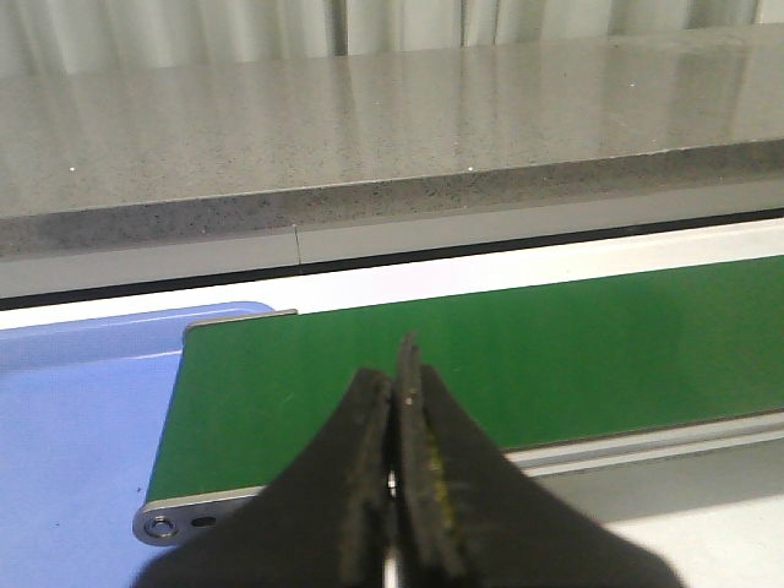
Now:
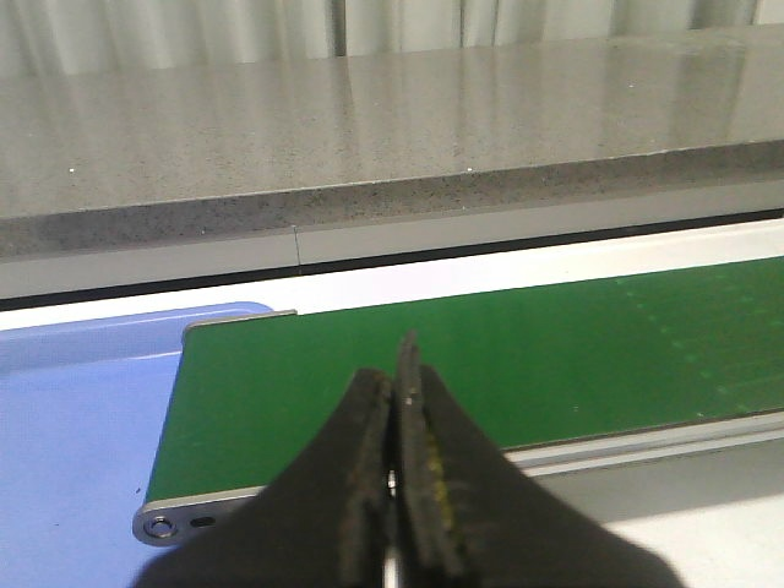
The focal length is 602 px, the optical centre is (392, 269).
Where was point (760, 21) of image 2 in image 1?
[760, 20]
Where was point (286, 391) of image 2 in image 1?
[286, 391]
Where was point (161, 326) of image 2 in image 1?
[160, 326]
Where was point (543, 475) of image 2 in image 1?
[543, 476]
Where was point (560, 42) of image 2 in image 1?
[561, 41]
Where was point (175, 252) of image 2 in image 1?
[175, 252]
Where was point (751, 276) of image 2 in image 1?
[752, 275]
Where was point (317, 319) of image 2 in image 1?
[318, 318]
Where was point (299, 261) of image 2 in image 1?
[300, 260]
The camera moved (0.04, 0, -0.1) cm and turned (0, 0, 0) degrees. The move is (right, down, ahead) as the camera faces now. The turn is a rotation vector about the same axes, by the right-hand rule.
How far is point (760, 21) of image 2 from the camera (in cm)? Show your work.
Match in image 1: (760, 20)
Lens distortion: small
Corrected for the turn = (760, 20) rotated by (0, 0, 0) degrees = (760, 20)
Disparity in y = 20 - 21 = -1 px, too small to triangulate
Depth by eye ~ 112.3 cm
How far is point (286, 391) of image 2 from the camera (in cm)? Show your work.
Match in image 1: (286, 391)
Lens distortion: small
Corrected for the turn = (286, 391) rotated by (0, 0, 0) degrees = (286, 391)
Disparity in x = 286 - 286 = 0 px, too small to triangulate
Depth by eye ~ 35.9 cm
